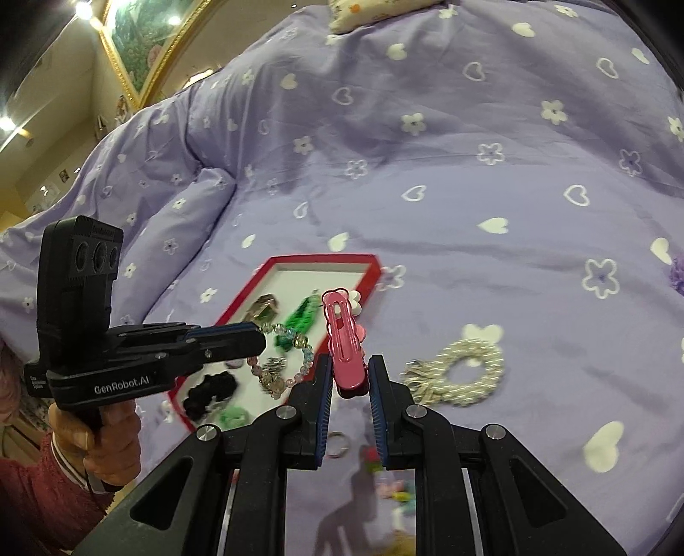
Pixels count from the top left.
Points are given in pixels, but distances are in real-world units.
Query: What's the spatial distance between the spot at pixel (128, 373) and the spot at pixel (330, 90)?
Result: 52.3 centimetres
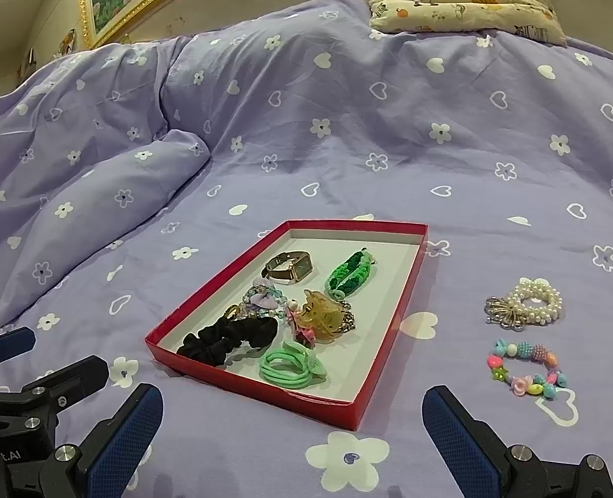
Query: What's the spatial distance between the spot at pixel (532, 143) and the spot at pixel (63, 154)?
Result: 105.5 centimetres
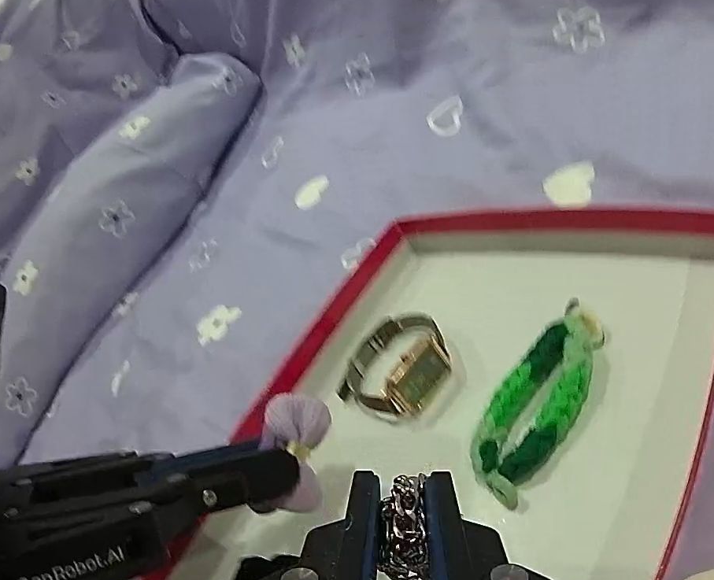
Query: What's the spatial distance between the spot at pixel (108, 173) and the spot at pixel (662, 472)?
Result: 64.6 centimetres
